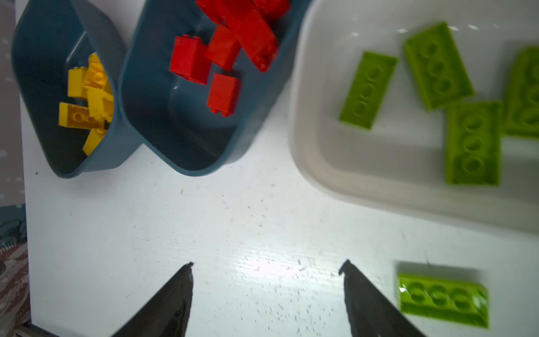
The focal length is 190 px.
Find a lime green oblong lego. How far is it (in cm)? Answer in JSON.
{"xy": [474, 125], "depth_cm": 15.5}
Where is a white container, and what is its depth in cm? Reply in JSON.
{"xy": [380, 167], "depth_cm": 18.6}
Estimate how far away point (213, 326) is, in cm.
26.0
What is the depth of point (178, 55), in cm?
22.2
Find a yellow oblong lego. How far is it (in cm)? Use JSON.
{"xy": [73, 116], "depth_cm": 28.1}
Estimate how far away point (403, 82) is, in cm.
17.7
